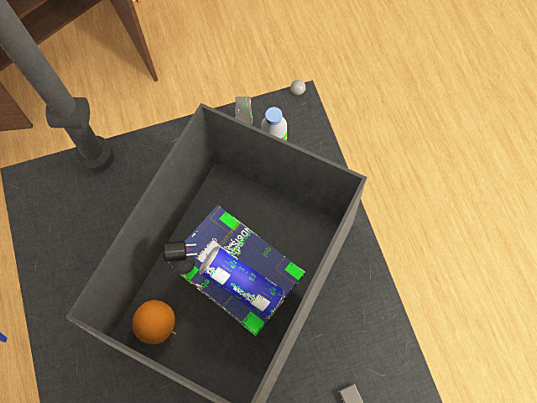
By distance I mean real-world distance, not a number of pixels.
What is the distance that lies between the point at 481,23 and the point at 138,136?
1.586 meters

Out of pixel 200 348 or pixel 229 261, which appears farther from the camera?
pixel 200 348

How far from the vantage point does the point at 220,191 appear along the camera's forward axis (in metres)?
1.217

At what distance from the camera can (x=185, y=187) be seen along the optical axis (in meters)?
1.139

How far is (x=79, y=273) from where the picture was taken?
1163 millimetres

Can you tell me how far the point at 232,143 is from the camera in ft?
3.647

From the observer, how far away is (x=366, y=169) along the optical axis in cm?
211.7

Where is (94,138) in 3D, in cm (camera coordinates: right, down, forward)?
(-32.3, -11.8, 116.7)

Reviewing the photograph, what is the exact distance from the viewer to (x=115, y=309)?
107.3cm

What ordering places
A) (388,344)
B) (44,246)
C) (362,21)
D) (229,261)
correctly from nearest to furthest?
(229,261) → (388,344) → (44,246) → (362,21)

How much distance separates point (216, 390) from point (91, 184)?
1.531 ft

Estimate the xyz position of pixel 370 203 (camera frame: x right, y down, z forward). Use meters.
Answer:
(0.336, 0.007, 2.070)

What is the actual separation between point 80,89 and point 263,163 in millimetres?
1357

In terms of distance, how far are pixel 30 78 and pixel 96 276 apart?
0.309m

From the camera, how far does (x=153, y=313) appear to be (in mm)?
1055

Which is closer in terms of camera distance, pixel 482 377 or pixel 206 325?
pixel 206 325

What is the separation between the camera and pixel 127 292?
1092mm
